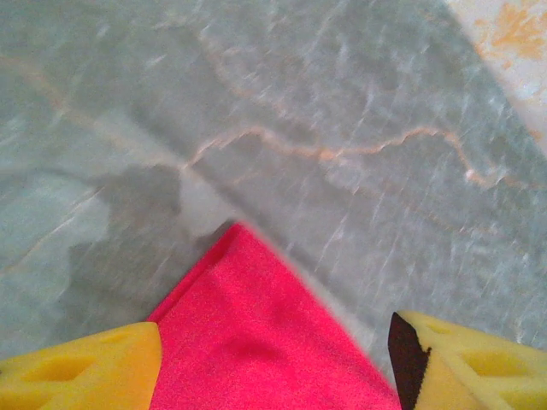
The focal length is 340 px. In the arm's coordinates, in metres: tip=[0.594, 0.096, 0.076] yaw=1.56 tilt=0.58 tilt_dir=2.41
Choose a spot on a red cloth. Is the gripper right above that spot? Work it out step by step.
Red cloth: at (249, 342)
Spot straight below the gripper: (224, 284)
Error right in the picture: about 0.011 m
Error up in the picture: about -0.027 m
Picture right, in the arm's axes = (cos(yaw), sin(yaw)) = (cos(1.56), sin(1.56)) = (0.011, 1.000)
Picture up, in the arm's axes = (-sin(yaw), cos(yaw)) = (-1.000, 0.011)
Move = error right * picture right + error up * picture up = 0.011 * (0.011, 1.000) + (-0.027) * (-1.000, 0.011) = (0.027, 0.011) m
New position = tip + move = (0.594, 0.096) + (0.027, 0.011) = (0.621, 0.107) m
Length of the move = sqrt(0.027^2 + 0.011^2) = 0.029 m
Lined up (within 0.02 m)? 0.029 >= 0.02, so no
